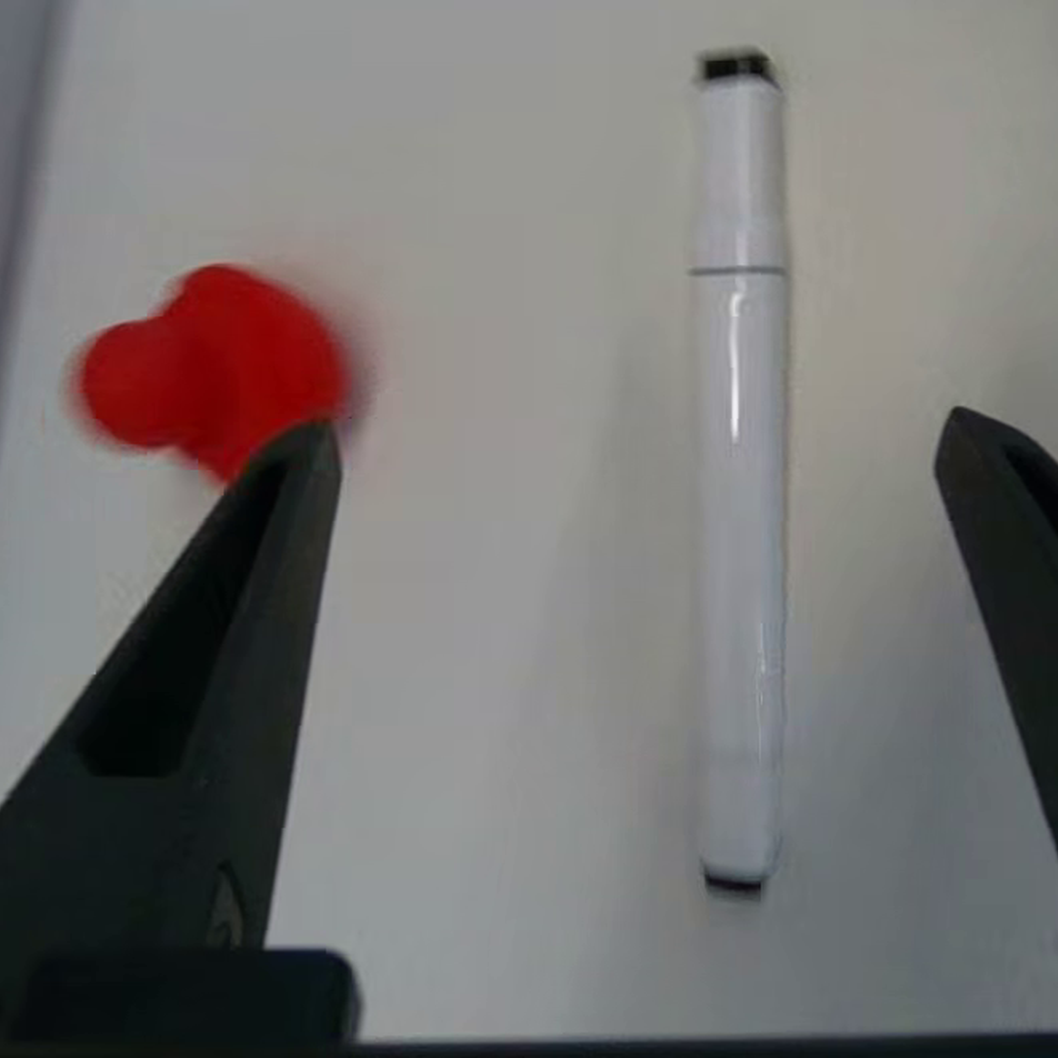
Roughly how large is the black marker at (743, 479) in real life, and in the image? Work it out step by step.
Actual span: about 16.8 cm
Edges: (737, 51), (749, 889)
Span in the image = sqrt((749 - 737)^2 + (889 - 51)^2) = 838 px
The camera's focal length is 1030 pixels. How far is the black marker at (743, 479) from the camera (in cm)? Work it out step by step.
Depth = focal length * actual span / span in the image = 1030 * 16.8 / 838 = 20.6 cm
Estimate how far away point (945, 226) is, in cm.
18.3
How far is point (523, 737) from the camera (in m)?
0.23
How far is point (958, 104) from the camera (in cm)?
18.0
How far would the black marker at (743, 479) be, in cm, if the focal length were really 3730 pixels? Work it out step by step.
Depth = focal length * actual span / span in the image = 3730 * 16.8 / 838 = 74.8 cm
